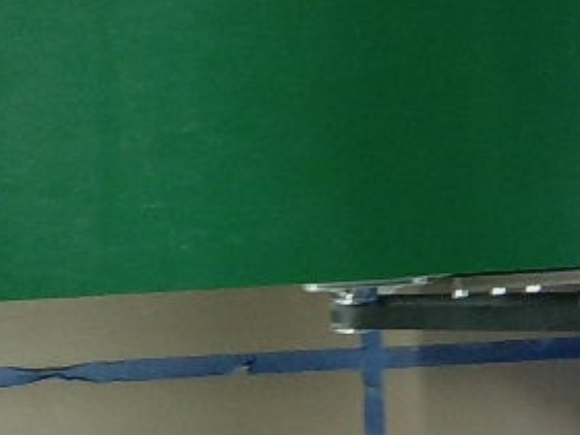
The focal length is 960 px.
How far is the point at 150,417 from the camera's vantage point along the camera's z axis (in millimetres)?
434

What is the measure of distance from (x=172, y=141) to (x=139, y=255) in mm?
44

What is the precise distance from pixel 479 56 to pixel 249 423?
19.4 cm

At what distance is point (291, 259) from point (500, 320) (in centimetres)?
8.8

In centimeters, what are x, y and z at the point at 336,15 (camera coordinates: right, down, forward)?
(1.7, -7.5, 35.5)

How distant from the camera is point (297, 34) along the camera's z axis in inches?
13.96

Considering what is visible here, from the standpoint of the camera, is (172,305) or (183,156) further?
(172,305)

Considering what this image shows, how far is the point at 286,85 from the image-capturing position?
0.36m

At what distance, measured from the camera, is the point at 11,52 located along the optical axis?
345mm

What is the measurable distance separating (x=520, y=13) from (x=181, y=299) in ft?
0.62

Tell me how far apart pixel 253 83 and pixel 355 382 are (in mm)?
159

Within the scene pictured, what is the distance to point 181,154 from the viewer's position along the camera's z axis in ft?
1.16

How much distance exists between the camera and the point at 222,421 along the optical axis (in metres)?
0.44

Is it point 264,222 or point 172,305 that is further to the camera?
point 172,305

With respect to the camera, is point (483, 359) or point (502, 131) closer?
point (502, 131)

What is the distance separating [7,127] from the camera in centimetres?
34.7

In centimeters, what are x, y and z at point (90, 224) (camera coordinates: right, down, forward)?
(-7.4, 0.3, 35.3)

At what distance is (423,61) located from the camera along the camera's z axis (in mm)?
360

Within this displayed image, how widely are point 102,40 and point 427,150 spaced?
12.7 cm

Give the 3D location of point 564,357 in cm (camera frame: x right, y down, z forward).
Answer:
(12.6, 6.4, 45.4)

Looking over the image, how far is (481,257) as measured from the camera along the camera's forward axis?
0.37 meters
